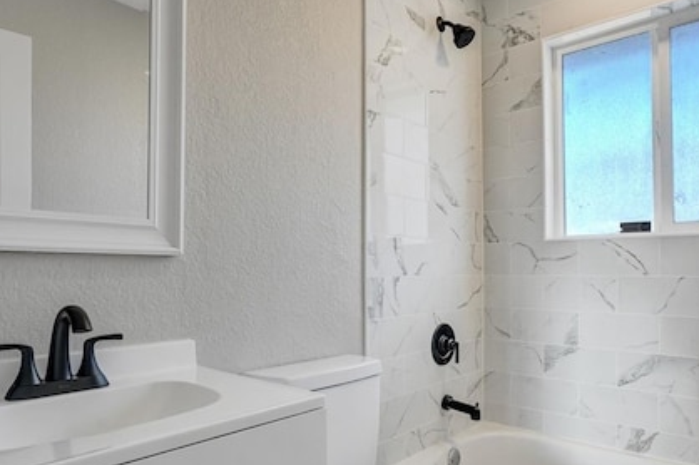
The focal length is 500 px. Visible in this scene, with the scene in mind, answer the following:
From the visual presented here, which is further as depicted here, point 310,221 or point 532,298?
point 532,298

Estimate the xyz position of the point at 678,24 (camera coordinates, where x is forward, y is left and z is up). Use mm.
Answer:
(2075, -1364, 857)

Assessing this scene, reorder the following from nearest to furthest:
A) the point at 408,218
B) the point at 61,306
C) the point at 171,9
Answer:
the point at 61,306
the point at 171,9
the point at 408,218

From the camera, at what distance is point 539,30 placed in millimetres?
2378

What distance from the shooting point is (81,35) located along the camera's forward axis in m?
1.24

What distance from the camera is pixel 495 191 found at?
2.47 meters

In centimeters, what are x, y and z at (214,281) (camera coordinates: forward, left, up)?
(142, 37, -14)

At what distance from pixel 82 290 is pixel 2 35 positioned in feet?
1.84

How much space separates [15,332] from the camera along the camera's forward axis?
108cm

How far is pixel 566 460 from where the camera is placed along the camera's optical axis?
2081mm

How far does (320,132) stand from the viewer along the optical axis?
176cm

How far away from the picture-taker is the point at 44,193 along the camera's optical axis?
115 centimetres

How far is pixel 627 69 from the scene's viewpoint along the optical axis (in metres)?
2.22

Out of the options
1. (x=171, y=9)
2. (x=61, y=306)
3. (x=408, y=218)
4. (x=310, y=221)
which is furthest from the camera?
(x=408, y=218)

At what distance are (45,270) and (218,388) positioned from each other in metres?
0.46

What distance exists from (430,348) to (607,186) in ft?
3.58

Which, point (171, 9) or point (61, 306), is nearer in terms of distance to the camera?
point (61, 306)

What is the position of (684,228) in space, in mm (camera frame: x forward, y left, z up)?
(1972, -1361, 15)

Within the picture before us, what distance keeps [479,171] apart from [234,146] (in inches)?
55.7

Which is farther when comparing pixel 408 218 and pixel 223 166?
pixel 408 218

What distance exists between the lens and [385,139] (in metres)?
2.01

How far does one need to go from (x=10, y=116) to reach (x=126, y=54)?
32cm

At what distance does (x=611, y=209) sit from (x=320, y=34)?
147cm
